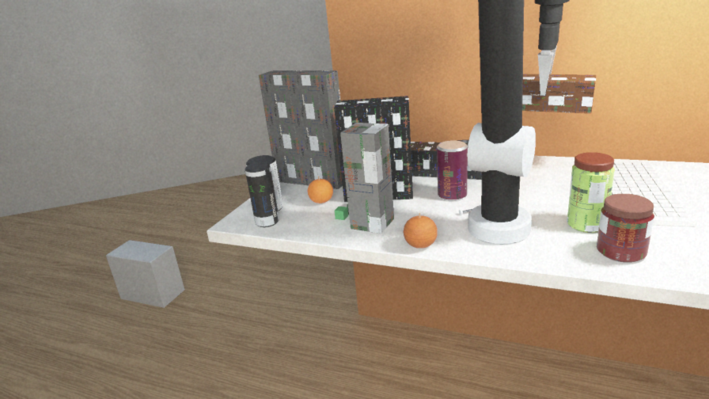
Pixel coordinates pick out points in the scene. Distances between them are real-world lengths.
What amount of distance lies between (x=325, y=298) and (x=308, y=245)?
1214mm

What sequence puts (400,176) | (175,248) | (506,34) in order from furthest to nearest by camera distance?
(175,248)
(400,176)
(506,34)

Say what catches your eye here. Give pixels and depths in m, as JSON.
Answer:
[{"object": "box", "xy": [368, 176], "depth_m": 0.948}, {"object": "can", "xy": [262, 194], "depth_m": 1.028}, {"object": "jar", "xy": [589, 190], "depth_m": 0.884}]

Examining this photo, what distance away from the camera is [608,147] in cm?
140.6

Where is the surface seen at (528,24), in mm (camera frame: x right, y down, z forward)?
(478, -480, 1351)

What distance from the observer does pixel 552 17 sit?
3.339 feet

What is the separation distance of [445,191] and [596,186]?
0.313 meters

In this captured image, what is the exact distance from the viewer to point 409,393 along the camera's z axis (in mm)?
1631

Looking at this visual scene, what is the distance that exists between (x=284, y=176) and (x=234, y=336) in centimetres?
96.8

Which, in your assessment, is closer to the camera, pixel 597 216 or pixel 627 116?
pixel 597 216

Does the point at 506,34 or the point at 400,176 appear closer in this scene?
the point at 506,34

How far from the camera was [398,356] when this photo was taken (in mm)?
1790

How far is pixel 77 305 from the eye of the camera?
89.78 inches

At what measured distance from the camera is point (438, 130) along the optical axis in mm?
1573

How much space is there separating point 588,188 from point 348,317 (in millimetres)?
1317

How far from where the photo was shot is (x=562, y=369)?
65.56 inches

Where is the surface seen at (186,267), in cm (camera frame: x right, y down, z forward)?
(-85.4, 34.4, 250.6)

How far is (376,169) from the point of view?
934 mm
